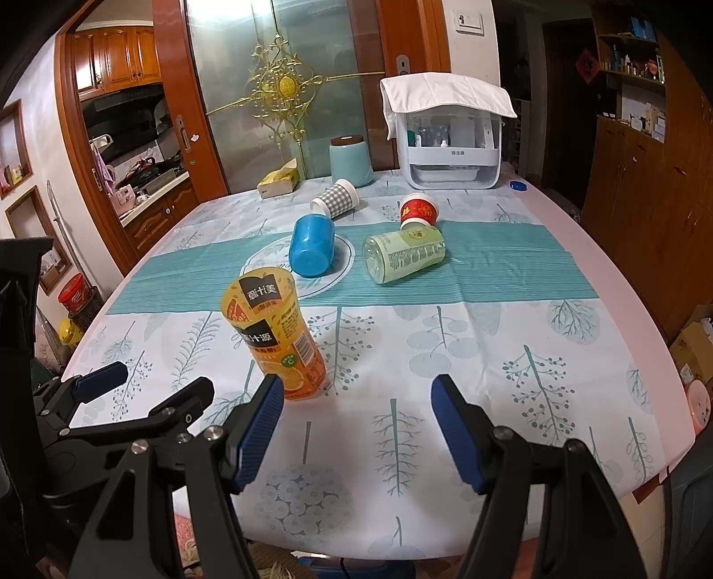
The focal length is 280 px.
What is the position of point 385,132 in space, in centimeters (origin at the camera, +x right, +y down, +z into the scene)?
(9.0, -55.4, 73.7)

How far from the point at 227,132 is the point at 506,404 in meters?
1.021

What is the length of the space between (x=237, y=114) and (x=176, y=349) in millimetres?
783

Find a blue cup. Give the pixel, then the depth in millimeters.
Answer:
(312,245), 385 millimeters

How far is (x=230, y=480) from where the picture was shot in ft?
0.200

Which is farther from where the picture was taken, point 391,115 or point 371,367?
point 391,115

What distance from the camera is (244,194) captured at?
2.631 ft

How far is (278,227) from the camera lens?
0.563 metres

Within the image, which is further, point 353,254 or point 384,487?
point 353,254

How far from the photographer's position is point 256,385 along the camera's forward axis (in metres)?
0.284

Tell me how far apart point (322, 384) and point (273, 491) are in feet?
0.406

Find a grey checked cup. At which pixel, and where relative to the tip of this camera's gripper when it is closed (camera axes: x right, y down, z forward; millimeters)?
(335, 198), offset (-45, -253, 388)

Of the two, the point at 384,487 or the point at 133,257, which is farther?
the point at 133,257

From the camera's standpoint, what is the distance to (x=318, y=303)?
0.370 metres

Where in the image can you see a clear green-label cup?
[403,252]

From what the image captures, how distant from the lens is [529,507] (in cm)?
15.0

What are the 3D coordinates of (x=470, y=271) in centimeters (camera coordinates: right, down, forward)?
(16.7, -5.2, 37.9)

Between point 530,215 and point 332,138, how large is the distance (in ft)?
2.064

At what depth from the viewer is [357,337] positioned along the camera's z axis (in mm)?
318

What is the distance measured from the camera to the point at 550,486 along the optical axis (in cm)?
6.1

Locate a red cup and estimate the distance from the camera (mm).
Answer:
(418, 210), 415 mm
